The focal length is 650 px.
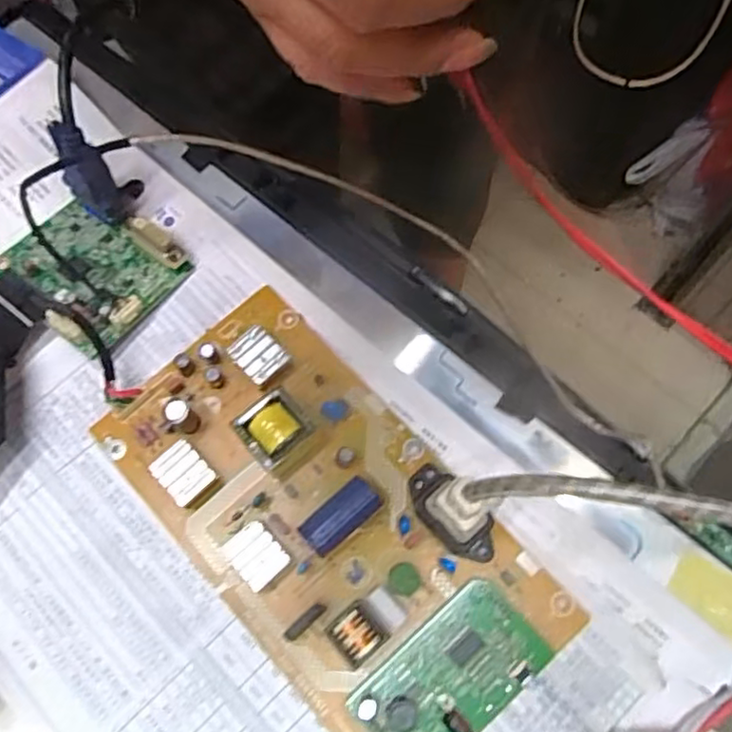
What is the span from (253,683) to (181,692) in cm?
3.1

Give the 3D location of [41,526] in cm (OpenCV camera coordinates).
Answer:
(-15.1, 7.5, 28.9)

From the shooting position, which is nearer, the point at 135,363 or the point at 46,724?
the point at 46,724

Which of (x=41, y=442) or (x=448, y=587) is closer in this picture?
(x=448, y=587)

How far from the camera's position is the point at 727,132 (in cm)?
114.8

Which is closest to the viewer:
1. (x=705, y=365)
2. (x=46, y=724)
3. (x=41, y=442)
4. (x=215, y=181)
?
(x=46, y=724)

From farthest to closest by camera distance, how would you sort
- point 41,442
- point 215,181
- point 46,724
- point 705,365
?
point 705,365 > point 215,181 > point 41,442 > point 46,724

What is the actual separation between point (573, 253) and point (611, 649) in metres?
1.18

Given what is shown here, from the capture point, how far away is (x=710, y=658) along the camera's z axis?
267 mm

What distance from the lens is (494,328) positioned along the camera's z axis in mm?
324

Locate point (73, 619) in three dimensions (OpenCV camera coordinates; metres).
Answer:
(-0.130, 0.113, 0.275)

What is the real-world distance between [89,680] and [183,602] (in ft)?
0.17

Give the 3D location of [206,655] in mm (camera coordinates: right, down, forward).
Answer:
(-70, 126, 270)

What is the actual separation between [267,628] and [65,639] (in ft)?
0.30

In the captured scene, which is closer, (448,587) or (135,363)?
(448,587)

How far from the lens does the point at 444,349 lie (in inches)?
12.46

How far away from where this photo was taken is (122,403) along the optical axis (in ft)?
1.00

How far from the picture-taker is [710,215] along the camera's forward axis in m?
1.17

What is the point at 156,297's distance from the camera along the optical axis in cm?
32.7

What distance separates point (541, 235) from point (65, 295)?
1.19m

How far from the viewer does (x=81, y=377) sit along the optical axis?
316mm

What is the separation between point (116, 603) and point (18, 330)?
0.453 feet

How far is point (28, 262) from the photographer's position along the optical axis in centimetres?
32.5
